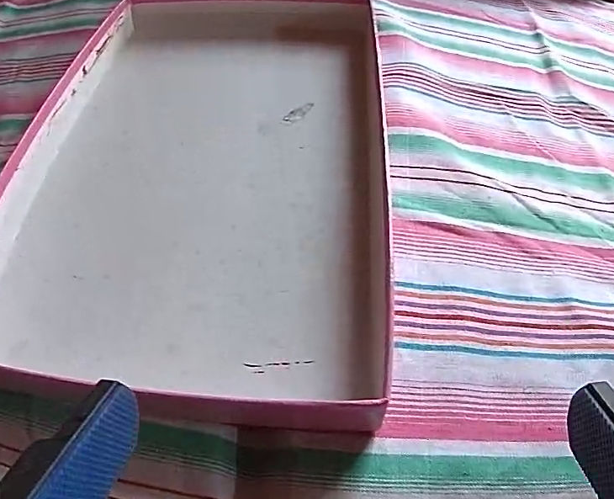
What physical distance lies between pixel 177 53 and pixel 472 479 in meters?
0.319

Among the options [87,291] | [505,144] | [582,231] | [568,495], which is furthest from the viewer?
[505,144]

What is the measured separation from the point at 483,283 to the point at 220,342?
0.121 metres

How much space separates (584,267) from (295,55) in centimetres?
22.9

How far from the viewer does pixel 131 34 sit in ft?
1.180

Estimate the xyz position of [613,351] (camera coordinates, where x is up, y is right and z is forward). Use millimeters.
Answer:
(-48, 140, 205)

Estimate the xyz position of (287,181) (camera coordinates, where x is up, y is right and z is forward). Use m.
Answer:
(0.035, -0.010, 0.264)

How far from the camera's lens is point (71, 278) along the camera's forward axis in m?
0.227

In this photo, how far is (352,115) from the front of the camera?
0.976 feet

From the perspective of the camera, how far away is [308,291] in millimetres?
224

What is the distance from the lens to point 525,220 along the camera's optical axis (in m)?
0.256

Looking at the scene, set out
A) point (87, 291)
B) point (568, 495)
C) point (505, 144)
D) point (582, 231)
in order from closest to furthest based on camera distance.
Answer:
point (568, 495), point (87, 291), point (582, 231), point (505, 144)

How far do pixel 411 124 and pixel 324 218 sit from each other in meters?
0.090

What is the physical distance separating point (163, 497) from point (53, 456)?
0.107 meters

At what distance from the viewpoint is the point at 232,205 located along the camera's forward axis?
0.833 feet

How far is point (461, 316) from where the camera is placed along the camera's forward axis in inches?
8.55

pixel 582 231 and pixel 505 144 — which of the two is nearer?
pixel 582 231

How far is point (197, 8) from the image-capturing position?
353 millimetres

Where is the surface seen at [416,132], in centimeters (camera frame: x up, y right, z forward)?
(6.8, 6.3, 28.9)

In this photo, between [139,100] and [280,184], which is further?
[139,100]

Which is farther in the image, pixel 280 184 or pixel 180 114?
pixel 180 114

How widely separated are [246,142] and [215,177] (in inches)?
1.20

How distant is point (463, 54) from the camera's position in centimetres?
36.4
